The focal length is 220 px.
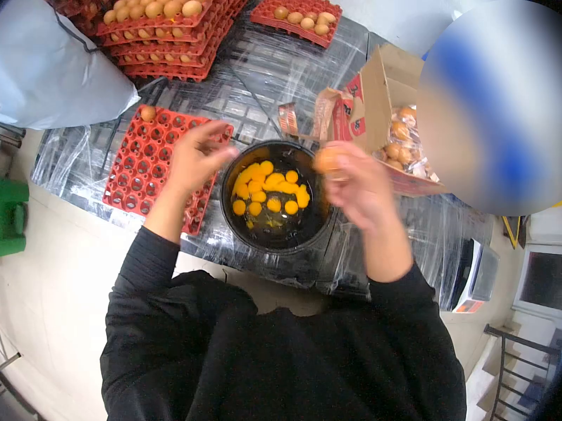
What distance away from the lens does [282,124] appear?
0.565m

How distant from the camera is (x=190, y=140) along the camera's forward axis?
27.7 centimetres

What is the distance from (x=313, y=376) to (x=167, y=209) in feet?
1.214

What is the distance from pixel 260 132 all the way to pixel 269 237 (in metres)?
0.281

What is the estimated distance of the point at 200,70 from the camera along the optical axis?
0.481 meters

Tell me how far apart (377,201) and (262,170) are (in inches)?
14.08

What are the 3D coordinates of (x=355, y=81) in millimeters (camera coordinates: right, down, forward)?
(161, -267, 376)

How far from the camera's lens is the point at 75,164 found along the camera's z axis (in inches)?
17.08

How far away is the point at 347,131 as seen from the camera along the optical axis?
0.418 m

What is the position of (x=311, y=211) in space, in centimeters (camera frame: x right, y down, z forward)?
(7.8, 0.3, 54.6)

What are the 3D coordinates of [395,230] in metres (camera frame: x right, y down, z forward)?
(0.140, 0.024, 0.237)

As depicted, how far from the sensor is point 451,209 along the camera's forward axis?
2.325 feet

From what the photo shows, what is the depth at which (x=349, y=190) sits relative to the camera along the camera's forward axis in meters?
0.257

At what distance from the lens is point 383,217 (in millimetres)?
231

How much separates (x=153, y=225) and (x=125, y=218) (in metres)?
0.306

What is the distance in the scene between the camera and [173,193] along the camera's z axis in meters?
0.273

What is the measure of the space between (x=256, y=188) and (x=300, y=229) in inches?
5.86

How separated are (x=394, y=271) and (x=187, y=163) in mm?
319
